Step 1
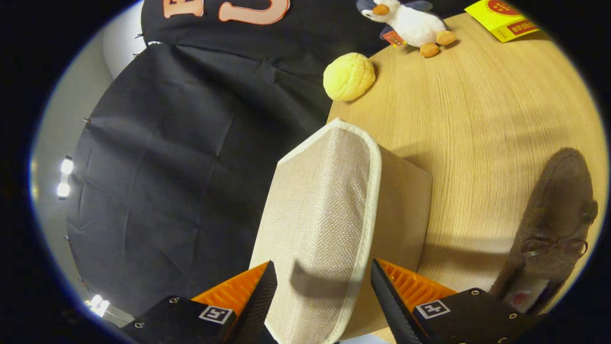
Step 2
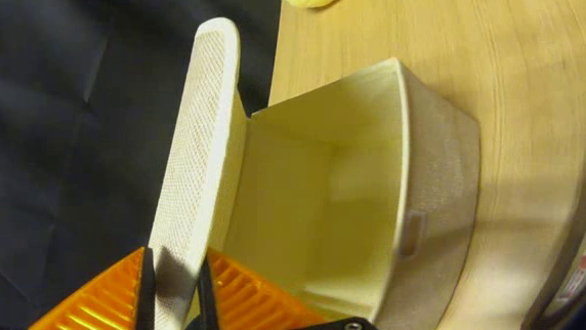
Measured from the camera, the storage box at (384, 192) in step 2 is 0.407 meters away.
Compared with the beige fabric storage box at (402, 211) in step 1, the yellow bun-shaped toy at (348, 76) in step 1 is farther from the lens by 0.266 meters.
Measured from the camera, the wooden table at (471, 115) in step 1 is 0.203 meters away.
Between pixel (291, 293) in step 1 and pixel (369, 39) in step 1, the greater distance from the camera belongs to pixel (369, 39) in step 1.
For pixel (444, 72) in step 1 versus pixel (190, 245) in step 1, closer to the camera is pixel (444, 72) in step 1.
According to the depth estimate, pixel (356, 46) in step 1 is 0.663 meters from the camera.
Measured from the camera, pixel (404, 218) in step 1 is 0.188 meters away.
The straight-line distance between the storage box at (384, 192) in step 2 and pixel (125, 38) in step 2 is 0.828 meters.
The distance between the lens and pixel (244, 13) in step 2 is 0.969 meters.
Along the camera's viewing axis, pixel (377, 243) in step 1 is 0.164 meters out.
